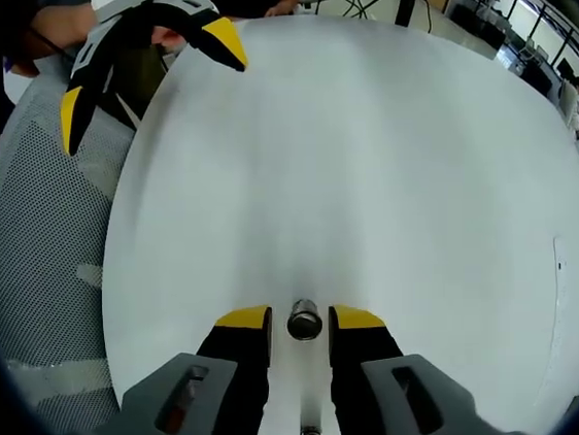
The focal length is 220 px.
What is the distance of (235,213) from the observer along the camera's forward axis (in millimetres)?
164

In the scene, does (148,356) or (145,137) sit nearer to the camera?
(148,356)

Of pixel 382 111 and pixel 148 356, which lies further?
pixel 382 111

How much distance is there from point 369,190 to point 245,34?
325 millimetres

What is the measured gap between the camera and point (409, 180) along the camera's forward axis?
165 mm

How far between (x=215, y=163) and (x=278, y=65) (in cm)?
15.4

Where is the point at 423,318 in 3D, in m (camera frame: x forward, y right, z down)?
(0.131, 0.102, 0.078)

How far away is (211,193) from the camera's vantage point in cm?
17.1

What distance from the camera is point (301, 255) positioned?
152mm

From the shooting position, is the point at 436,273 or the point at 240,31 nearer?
the point at 436,273

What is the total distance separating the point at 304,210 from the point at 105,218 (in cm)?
21.5

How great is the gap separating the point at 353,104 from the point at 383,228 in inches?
5.09

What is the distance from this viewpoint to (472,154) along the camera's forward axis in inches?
6.76

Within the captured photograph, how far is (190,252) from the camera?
0.157 metres

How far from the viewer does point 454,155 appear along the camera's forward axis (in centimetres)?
17.2

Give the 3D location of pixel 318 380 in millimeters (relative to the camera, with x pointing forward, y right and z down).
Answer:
(122, 20, 117)

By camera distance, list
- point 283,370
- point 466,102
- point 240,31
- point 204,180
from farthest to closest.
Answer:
1. point 240,31
2. point 466,102
3. point 204,180
4. point 283,370

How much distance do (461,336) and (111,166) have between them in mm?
388

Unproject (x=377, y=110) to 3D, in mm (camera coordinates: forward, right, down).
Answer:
(191, 90, -108)

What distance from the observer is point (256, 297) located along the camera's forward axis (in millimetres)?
145

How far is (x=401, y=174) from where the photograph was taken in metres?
0.167

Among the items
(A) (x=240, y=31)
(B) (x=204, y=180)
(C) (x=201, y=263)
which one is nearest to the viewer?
(C) (x=201, y=263)
